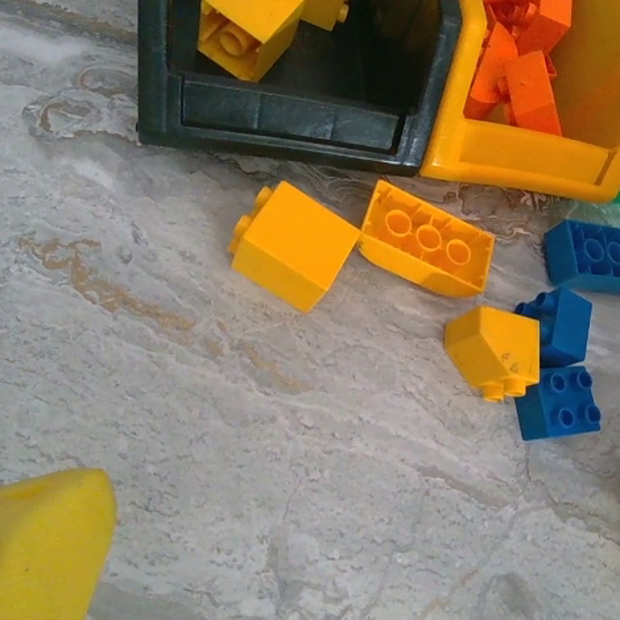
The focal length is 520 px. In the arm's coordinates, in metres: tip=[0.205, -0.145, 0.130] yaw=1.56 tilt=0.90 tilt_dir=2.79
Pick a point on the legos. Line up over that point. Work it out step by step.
Legos: pixel (292, 243)
Where the gripper would land: (250, 505)
Error right in the picture ≈ 0.002 m
Error up in the picture ≈ 0.095 m
Picture right, in the arm's axes = (cos(yaw), sin(yaw)) = (cos(1.56), sin(1.56)) = (0.011, 1.000)
Picture up, in the arm's axes = (-sin(yaw), cos(yaw)) = (-1.000, 0.011)
Move = error right × picture right + error up × picture up = 0.002 × (0.011, 1.000) + 0.095 × (-1.000, 0.011) = (-0.095, 0.003) m
Goal = tip + move = (0.205, -0.145) + (-0.095, 0.003) = (0.110, -0.142) m
Distance to move = √((-0.095)² + 0.003²) = 0.095 m
Already lined up (within 0.02 m)? 0.095 ≥ 0.02, so no
